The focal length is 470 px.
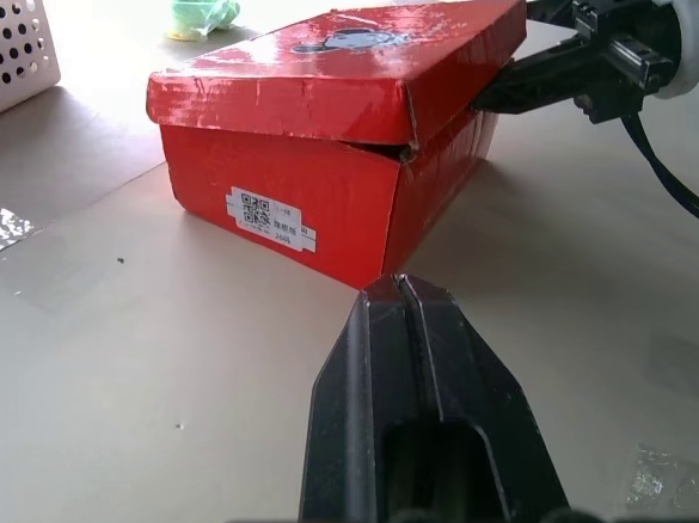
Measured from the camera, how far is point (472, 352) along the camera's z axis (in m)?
0.07

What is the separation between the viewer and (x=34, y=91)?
0.38 metres

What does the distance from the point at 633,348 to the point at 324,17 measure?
28.7cm

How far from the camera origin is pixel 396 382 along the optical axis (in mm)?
63

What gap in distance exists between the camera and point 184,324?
0.742 ft

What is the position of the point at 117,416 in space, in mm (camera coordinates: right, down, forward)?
(-93, 62, 188)

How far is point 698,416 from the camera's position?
0.21 meters

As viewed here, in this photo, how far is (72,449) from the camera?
0.18 m

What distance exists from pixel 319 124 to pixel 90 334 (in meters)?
0.14

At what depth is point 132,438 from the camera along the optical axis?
0.595 feet

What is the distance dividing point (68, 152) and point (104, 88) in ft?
0.35

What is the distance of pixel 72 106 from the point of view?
38.0 cm

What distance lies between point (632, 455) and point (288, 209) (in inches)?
7.60

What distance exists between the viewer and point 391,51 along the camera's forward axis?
0.23 metres

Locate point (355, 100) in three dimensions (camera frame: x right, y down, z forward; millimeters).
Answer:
(3, -65, 192)

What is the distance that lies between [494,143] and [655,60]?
0.18m

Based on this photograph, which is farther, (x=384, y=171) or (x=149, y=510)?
(x=384, y=171)

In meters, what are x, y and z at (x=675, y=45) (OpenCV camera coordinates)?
(0.173, -0.115, 0.245)

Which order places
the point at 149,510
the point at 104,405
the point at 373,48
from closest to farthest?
the point at 149,510
the point at 104,405
the point at 373,48

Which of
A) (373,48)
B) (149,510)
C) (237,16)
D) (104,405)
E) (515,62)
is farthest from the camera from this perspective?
(237,16)

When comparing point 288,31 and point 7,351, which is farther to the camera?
point 288,31
